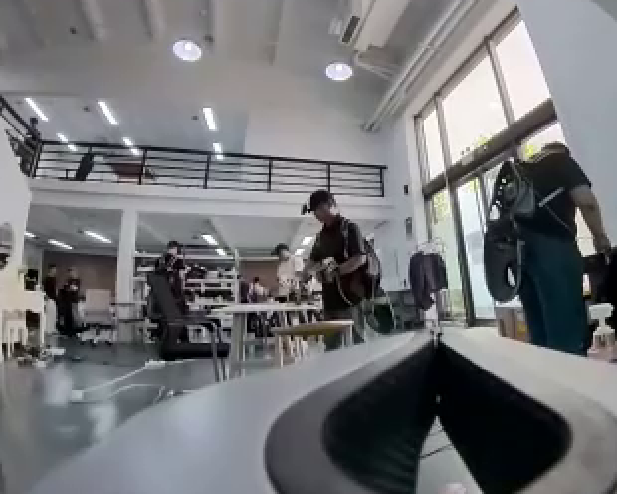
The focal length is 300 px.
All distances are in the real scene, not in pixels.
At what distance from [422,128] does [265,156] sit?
345.9 centimetres

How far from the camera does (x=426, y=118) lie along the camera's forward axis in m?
5.650

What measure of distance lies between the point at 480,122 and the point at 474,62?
118.0 centimetres

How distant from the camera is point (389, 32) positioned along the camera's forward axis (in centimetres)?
449.6

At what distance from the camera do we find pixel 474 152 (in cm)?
393.6

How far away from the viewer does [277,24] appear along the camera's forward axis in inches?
209.79

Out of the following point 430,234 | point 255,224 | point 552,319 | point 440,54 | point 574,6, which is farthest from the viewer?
point 255,224

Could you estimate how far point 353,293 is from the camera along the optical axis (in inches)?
84.61

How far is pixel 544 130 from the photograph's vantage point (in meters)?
2.670

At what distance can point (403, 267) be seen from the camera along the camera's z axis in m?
6.223

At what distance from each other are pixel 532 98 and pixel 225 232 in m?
6.350

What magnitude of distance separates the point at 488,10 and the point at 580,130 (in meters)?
2.684

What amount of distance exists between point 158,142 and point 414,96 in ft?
18.994

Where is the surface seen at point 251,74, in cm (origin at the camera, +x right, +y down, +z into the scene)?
(-153.0, -380.0, 653.1)

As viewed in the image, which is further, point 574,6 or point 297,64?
point 297,64

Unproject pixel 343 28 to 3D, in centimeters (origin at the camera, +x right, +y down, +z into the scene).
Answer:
(30.6, -348.8, 416.5)

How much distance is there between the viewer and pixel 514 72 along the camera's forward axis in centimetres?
303.8

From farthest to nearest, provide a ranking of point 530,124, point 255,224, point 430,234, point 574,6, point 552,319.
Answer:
point 255,224, point 430,234, point 530,124, point 574,6, point 552,319

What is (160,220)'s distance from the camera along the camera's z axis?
6192 mm

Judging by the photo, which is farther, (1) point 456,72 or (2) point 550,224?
(1) point 456,72

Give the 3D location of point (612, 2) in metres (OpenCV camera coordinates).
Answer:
(1.719, -1.506, 0.789)

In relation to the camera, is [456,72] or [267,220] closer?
[456,72]

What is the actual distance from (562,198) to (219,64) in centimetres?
725.7
